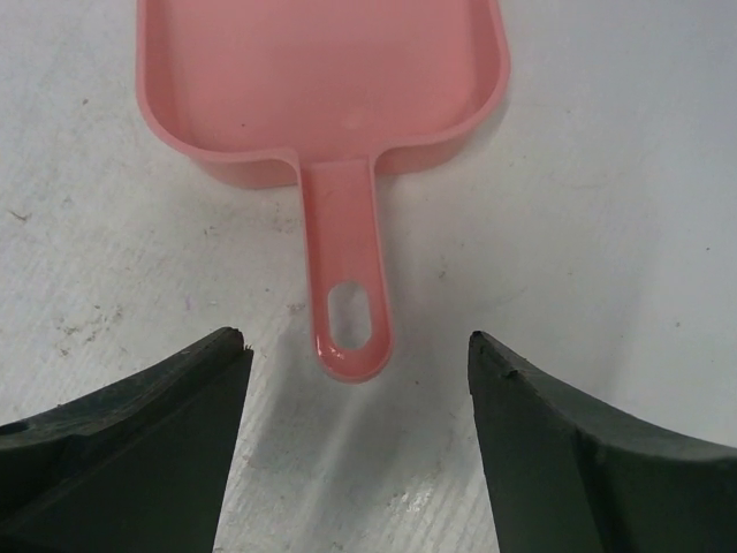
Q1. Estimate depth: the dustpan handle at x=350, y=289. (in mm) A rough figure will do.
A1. Approx. 167 mm

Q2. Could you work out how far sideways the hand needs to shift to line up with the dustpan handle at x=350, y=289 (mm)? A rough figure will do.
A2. Left: 2 mm

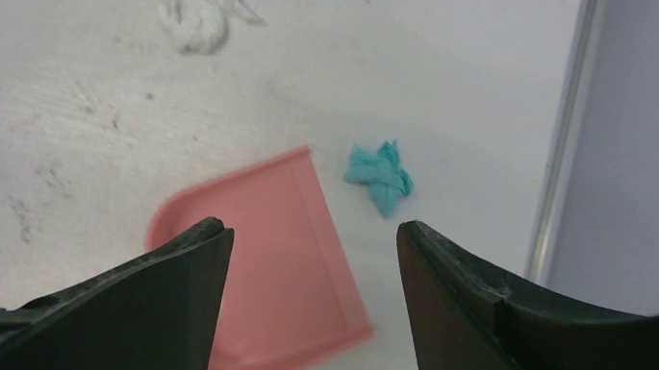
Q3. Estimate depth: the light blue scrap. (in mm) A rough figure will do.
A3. Approx. 299 mm

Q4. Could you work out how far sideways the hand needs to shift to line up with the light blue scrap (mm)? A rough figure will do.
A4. Right: 46 mm

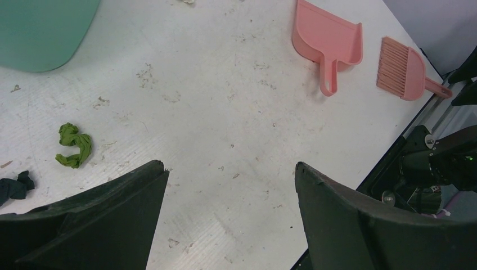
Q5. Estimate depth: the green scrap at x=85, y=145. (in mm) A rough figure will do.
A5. Approx. 290 mm

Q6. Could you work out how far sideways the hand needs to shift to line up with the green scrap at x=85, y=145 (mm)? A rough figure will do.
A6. Left: 178 mm

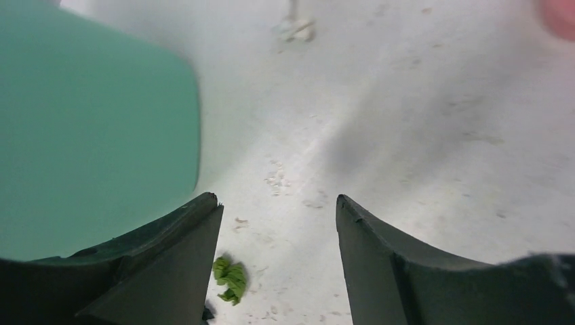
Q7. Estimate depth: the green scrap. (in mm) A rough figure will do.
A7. Approx. 319 mm

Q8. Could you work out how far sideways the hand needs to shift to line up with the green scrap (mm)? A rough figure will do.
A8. Left: 54 mm

